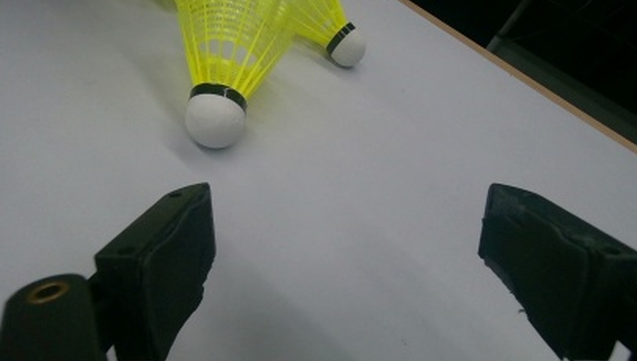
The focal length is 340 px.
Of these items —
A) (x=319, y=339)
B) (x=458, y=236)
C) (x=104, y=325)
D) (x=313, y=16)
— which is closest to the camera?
(x=104, y=325)

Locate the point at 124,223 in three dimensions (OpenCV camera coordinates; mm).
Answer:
(-74, 16, 129)

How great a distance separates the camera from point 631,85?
129.9cm

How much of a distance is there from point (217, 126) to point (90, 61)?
0.293ft

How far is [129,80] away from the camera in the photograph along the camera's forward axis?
178mm

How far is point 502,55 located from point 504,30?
0.354 feet

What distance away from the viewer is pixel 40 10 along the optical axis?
0.627 feet

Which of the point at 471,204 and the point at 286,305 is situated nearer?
the point at 286,305

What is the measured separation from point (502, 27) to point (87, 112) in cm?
164.5

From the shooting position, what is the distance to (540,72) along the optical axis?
143.7 centimetres

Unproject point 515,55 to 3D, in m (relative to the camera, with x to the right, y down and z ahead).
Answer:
(0.846, -0.537, 1.451)

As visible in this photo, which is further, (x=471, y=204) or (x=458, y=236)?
(x=471, y=204)

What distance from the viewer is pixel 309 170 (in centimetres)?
17.8

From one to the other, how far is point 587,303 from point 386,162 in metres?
0.142

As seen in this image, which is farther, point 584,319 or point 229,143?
point 229,143

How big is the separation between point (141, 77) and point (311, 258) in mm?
133

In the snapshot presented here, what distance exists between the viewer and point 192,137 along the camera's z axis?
167 mm

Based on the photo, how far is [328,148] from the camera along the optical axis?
0.194 meters

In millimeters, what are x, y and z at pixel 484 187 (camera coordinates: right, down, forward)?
(106, 4, 217)

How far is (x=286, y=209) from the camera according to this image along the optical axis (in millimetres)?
157

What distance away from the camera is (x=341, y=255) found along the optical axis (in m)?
0.151

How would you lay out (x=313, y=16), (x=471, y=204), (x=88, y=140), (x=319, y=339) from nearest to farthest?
(x=319, y=339), (x=88, y=140), (x=471, y=204), (x=313, y=16)

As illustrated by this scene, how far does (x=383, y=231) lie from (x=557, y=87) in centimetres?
165.4
